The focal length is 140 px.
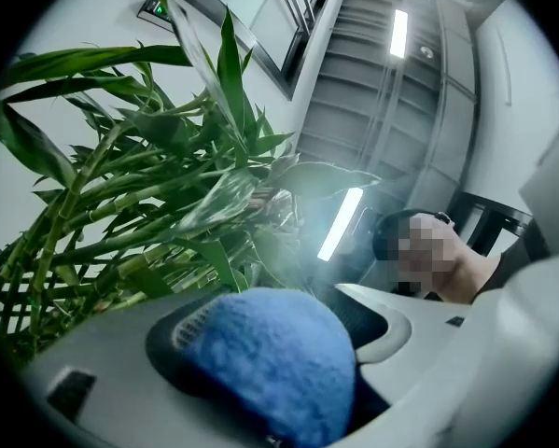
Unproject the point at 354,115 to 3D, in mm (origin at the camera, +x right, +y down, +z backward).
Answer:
(1067, -1571, -1548)

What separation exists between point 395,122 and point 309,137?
1317 millimetres

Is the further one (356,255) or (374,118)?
(356,255)

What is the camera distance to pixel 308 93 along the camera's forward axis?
1.50 metres

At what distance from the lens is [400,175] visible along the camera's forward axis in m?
1.59

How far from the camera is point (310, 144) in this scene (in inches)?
76.43

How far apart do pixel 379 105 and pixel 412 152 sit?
0.84 metres

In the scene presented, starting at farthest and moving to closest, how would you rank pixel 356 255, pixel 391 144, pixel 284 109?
pixel 356 255 > pixel 391 144 > pixel 284 109

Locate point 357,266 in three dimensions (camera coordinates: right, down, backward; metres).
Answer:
(1.429, 0.797, -2.325)

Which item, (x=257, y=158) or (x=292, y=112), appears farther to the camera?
(x=292, y=112)

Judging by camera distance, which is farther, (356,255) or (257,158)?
(356,255)

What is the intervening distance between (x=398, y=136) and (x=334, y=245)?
1.91 metres

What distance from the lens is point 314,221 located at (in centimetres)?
234.5

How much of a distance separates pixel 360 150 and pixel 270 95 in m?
1.49

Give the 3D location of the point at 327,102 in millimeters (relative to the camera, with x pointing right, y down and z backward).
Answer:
(690, -1810, -1603)

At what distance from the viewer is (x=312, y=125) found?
1822mm

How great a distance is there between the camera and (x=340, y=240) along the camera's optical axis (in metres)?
2.01

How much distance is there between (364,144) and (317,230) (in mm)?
1556

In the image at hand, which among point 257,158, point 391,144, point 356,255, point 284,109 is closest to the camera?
point 257,158

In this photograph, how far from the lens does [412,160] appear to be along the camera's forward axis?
143.8 cm

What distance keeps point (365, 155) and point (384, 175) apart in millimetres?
417

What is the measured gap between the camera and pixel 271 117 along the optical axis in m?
1.07

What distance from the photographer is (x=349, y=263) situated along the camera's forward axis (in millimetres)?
2372
